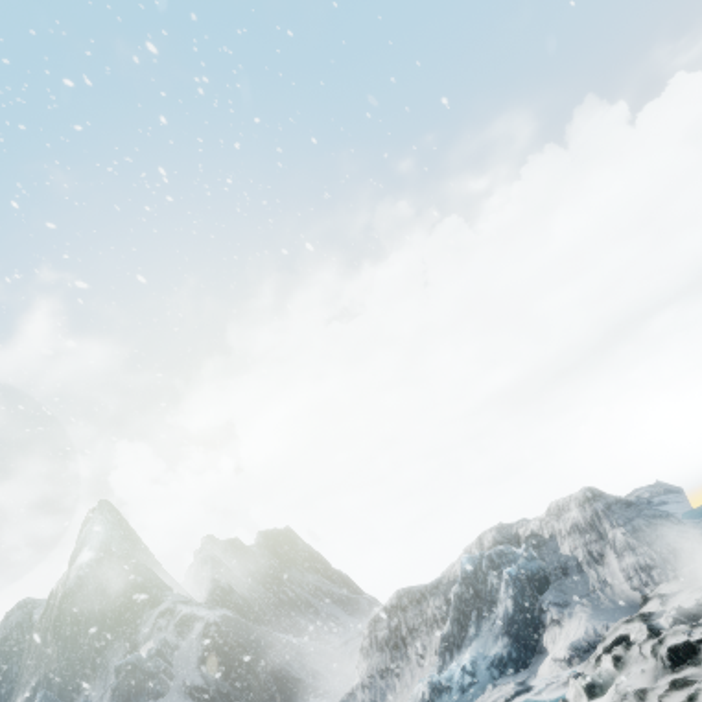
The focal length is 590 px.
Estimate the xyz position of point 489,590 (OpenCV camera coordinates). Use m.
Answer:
(6.77, 12.27, 28.89)

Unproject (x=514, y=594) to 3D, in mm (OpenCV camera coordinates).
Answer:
(7487, 11593, 26970)

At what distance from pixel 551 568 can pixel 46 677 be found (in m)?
57.4

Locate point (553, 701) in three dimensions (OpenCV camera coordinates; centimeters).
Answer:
(661, 1172, 1877)

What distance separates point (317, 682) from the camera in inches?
1932

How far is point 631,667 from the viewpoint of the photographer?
1638 centimetres

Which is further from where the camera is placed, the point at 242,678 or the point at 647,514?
the point at 242,678

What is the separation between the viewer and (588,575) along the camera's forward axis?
26479 millimetres

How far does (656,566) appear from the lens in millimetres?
24549

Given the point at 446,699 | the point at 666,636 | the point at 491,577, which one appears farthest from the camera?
the point at 491,577

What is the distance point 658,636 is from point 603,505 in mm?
12414

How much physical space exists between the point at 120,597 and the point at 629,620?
62.0 m

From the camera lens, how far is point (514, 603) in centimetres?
2652

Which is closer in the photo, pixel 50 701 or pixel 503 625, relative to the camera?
pixel 503 625

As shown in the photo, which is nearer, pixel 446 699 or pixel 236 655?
pixel 446 699

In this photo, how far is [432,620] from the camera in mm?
32038

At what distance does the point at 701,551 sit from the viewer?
24495 millimetres

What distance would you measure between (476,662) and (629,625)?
7941mm

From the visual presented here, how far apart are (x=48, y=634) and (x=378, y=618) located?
48877 mm

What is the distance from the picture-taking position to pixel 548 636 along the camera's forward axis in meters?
24.6

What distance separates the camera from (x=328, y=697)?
139ft

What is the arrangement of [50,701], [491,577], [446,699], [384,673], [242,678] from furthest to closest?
[50,701]
[242,678]
[384,673]
[491,577]
[446,699]

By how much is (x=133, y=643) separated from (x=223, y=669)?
14639mm
